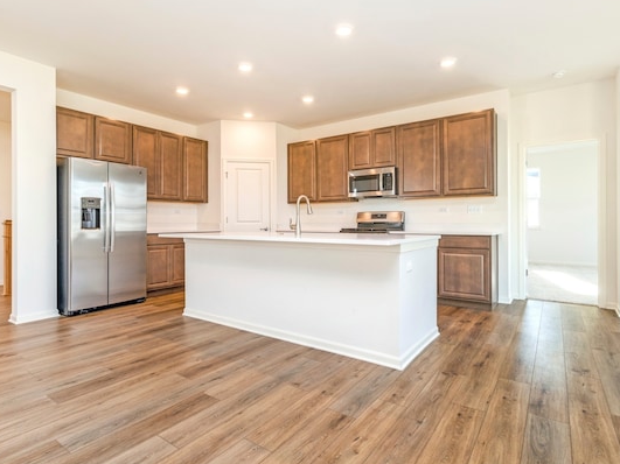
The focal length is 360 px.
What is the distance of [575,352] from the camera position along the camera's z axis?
288 centimetres

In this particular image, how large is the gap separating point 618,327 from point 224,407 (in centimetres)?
386

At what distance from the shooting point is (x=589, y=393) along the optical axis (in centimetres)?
218

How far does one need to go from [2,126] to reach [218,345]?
5981mm

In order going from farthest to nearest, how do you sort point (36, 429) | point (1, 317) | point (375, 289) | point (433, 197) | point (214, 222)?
point (214, 222)
point (433, 197)
point (1, 317)
point (375, 289)
point (36, 429)

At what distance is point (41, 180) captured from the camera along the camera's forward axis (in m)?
3.82

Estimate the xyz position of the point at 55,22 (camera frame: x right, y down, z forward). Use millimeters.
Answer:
(-2142, -1762, 3002)

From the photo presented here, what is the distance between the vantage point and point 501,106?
15.3ft

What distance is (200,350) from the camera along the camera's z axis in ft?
9.45

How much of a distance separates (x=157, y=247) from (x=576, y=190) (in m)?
8.64

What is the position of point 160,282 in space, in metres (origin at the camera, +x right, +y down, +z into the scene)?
(-2.14, 0.73, 5.08)

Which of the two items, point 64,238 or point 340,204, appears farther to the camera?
point 340,204

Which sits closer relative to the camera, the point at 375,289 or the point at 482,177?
the point at 375,289

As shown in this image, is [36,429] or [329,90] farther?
[329,90]

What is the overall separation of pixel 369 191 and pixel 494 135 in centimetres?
172

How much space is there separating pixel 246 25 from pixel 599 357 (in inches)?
153

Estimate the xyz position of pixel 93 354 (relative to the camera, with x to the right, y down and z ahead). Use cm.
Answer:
(-169, 96, 276)

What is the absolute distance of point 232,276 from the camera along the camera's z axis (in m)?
3.57

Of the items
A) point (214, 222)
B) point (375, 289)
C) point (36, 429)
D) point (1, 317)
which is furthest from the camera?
point (214, 222)

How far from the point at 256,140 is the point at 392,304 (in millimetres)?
4274

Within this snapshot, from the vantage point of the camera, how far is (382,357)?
2615 mm

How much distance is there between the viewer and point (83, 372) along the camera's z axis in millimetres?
2437

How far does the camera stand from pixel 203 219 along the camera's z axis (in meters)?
6.17
